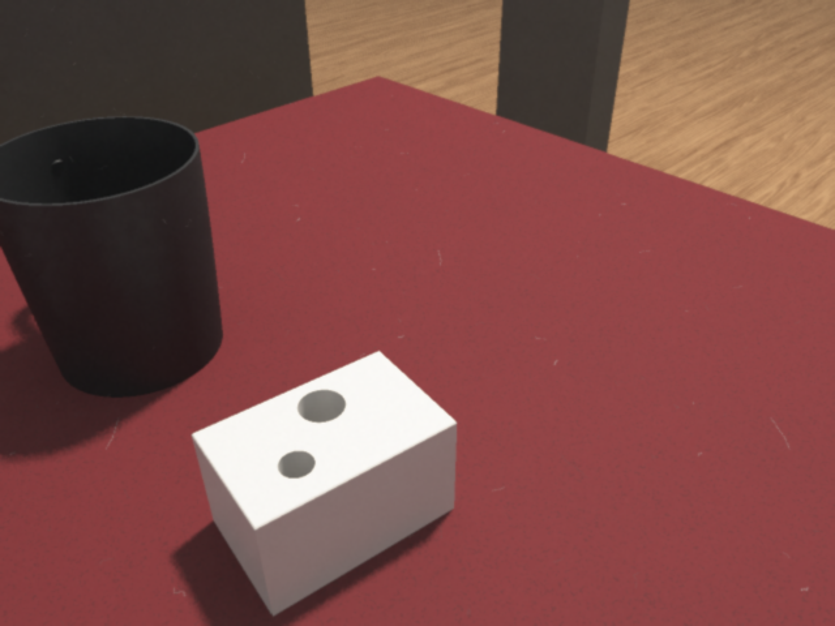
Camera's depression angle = 36°
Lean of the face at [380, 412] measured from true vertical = 90°
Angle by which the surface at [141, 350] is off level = 86°
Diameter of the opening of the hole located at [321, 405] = 2 centimetres
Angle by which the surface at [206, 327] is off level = 86°
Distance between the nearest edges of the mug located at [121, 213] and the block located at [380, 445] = 8 centimetres
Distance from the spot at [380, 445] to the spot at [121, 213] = 14 centimetres
